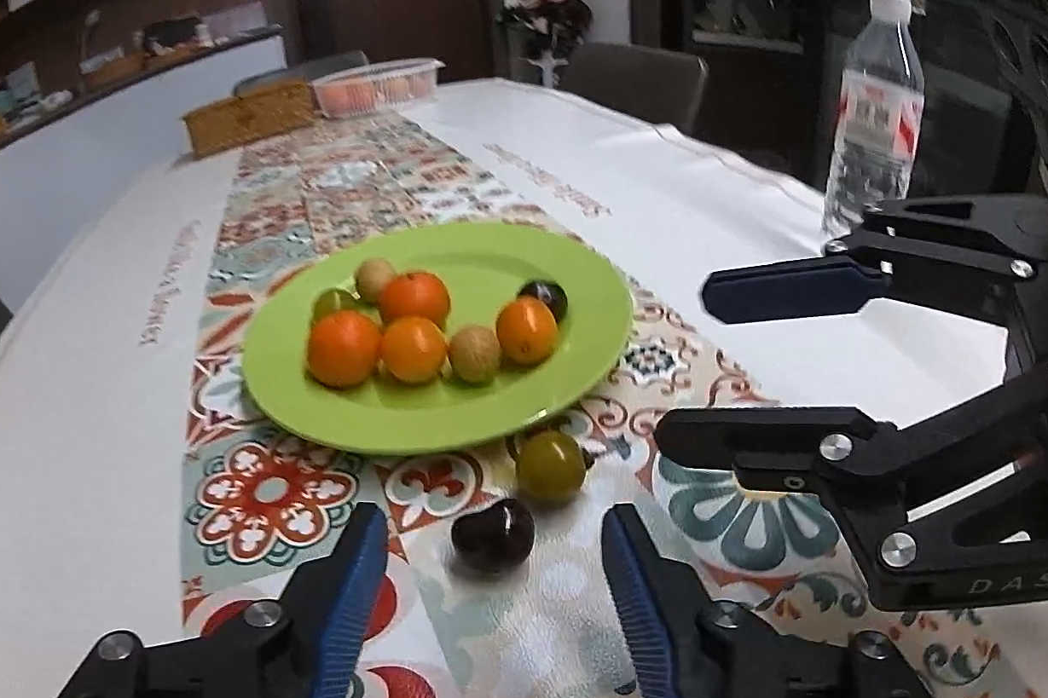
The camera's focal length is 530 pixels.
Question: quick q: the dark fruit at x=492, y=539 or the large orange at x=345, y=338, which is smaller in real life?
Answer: dark fruit

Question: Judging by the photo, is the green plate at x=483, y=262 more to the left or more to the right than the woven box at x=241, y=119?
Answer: right

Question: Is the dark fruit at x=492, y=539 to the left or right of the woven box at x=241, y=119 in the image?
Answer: right

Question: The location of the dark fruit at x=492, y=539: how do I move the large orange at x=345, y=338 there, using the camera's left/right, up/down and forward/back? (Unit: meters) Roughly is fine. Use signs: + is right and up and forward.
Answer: (0.07, -0.07, -0.07)

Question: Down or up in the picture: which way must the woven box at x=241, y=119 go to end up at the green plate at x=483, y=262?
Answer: down

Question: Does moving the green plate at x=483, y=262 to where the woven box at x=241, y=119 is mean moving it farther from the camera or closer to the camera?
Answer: farther

